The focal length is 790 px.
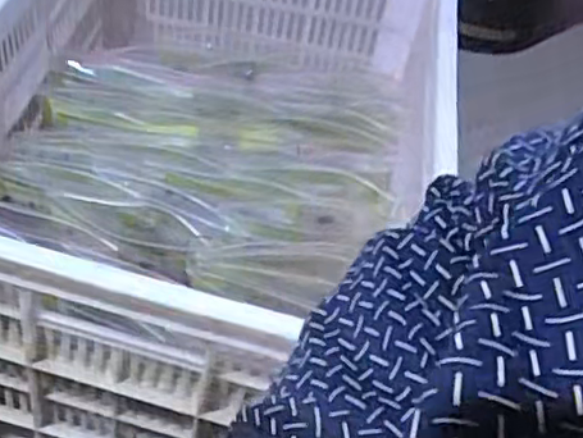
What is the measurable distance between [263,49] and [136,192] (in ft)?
0.98

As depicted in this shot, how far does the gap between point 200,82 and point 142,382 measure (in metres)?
0.36

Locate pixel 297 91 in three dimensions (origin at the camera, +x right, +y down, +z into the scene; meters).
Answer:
(0.005, -0.131, 0.824)

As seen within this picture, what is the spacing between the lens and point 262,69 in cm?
84.7

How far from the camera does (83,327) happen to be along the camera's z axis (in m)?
0.52

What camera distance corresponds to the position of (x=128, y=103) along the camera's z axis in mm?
763

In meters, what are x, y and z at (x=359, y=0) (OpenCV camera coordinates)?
(0.077, -0.255, 0.953)

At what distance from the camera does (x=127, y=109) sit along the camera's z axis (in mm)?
756

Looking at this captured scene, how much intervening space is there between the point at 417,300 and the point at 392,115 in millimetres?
481

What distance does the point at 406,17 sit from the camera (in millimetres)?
946

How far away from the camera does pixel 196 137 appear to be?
737 mm

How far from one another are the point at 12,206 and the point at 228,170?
0.20 meters

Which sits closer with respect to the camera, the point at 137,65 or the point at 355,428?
the point at 355,428

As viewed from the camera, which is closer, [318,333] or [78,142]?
[318,333]

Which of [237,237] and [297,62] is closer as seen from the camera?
[237,237]

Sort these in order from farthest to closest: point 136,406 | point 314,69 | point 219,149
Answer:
1. point 314,69
2. point 219,149
3. point 136,406

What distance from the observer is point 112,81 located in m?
0.78

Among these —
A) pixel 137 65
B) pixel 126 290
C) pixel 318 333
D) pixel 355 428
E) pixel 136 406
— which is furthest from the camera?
pixel 137 65

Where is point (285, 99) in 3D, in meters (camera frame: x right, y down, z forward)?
(-0.008, -0.121, 0.806)

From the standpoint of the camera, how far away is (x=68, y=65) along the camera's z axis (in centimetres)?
76.7

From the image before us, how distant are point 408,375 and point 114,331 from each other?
24.9 cm

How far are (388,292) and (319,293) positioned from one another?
0.29 m

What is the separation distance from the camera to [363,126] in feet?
2.61
